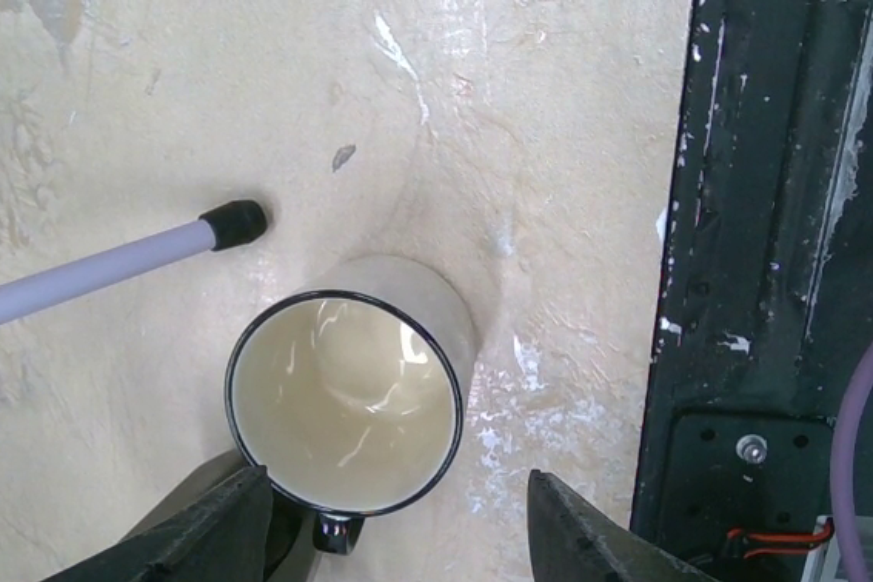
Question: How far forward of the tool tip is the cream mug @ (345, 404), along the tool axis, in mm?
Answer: 130

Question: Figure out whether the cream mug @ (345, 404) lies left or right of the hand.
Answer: left

